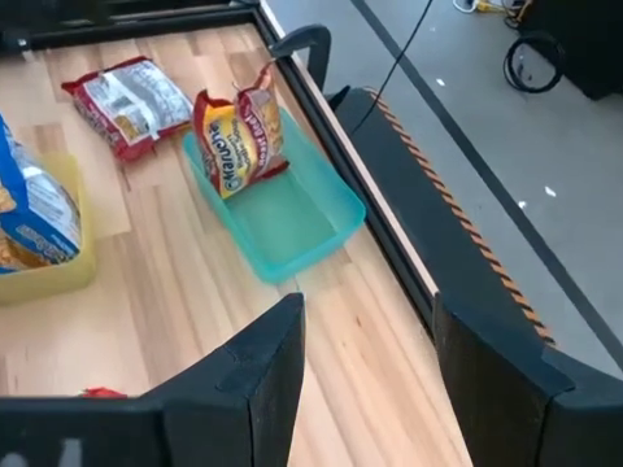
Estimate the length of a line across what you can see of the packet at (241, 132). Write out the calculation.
Physical size: about 9.0 cm
Endpoints: (200, 142), (280, 123)
Apparent size = sqrt((280 - 200)^2 + (142 - 123)^2) = 82 px
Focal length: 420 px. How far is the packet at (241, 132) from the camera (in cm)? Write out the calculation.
Distance = focal length * physical size / apparent size = 420 * 9.0 / 82 = 46.1 cm
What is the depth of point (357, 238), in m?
0.505
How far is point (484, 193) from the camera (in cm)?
169.7
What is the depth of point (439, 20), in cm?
226.9
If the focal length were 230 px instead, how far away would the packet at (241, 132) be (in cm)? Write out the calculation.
Distance = focal length * physical size / apparent size = 230 * 9.0 / 82 = 25.2 cm
